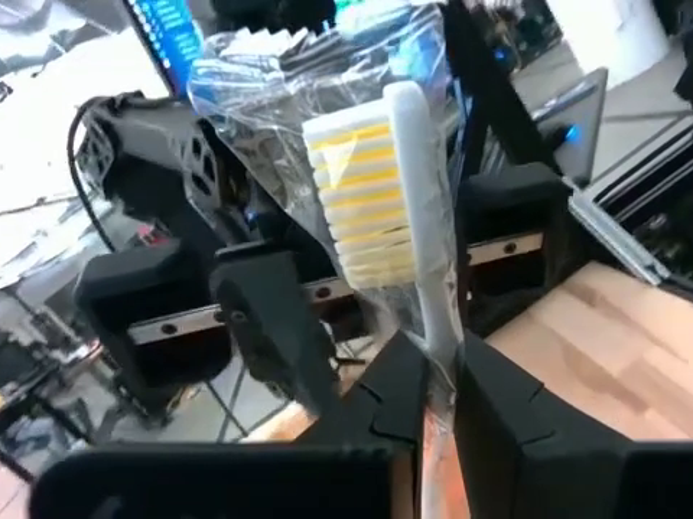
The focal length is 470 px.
Is distance camera to the spot at x=149, y=361 smaller than 14 inches? Return a boolean. -> True
What's the distance to the spot at x=16, y=482 from the camera position? -> 148 inches
Camera-to-spot at x=217, y=153 range? -> 10 inches
Distance to the spot at x=173, y=195 exceeds distance to the spot at x=243, y=287 by how much? -> 13 inches
Say the depth of the spot at x=480, y=91. -> 18 inches
What's the z-distance of the spot at x=64, y=85 from the camera? -> 143 inches
What's the as-the-crow-flies distance from the spot at x=243, y=287 to the spot at x=64, y=85? -> 166 inches
